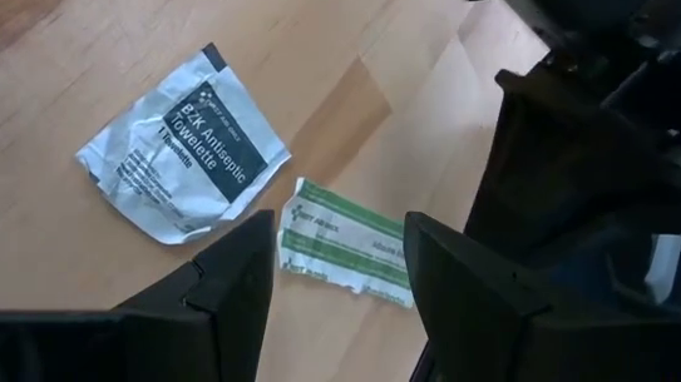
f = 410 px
Which side would I find the small white antiseptic packet at (182, 160) on relative to my fingers, left or right?
=> left
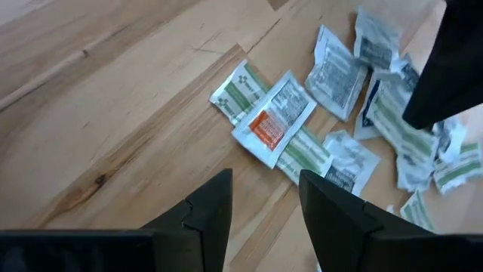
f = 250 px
Which side would I find the white packet at (334, 82) on relative to my fingers, left or right?
=> right
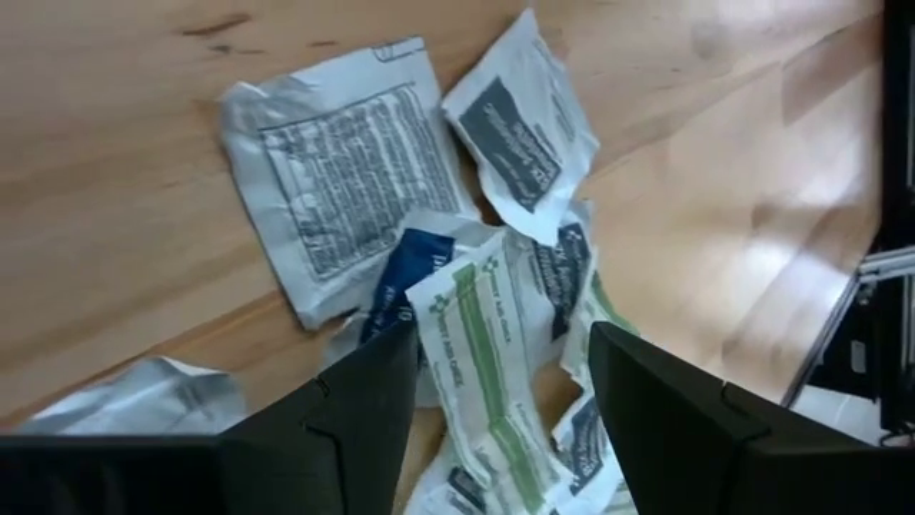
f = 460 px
Which side would I find the white packet at (338, 142) on relative to my fingers, left or right?
=> left
